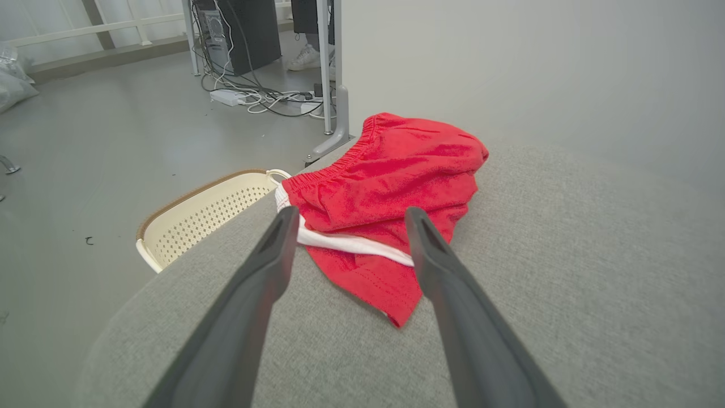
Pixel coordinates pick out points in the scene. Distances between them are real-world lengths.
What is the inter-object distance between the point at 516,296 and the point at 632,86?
1.828ft

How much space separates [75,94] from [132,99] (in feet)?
1.539

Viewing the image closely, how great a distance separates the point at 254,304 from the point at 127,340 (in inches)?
7.14

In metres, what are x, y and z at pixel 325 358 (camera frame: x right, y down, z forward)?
(-0.020, 0.091, 0.155)

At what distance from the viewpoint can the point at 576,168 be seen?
0.298 metres

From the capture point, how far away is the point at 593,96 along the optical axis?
51.7 centimetres

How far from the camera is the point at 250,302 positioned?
0.067m

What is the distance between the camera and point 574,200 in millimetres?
249

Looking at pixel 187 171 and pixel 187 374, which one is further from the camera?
pixel 187 171

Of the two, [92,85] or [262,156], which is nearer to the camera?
[262,156]

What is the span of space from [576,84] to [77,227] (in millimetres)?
1254

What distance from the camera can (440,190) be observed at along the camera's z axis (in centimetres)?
18.7

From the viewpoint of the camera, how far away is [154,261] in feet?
1.563

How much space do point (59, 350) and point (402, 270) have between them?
70.6cm

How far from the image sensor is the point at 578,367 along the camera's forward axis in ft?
0.466

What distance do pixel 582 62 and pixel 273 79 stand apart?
1.554 metres

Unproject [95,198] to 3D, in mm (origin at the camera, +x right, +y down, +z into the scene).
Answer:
(-827, 3, 826)

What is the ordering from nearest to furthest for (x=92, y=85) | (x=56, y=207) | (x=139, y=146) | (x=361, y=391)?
(x=361, y=391) < (x=56, y=207) < (x=139, y=146) < (x=92, y=85)

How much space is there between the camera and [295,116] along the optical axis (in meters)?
1.278

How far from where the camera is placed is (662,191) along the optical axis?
0.267m

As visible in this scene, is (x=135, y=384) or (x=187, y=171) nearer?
(x=135, y=384)

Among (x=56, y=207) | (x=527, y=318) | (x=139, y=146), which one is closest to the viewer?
(x=527, y=318)

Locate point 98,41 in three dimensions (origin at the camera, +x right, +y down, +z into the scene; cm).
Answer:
(-186.0, -110.0, 184.1)
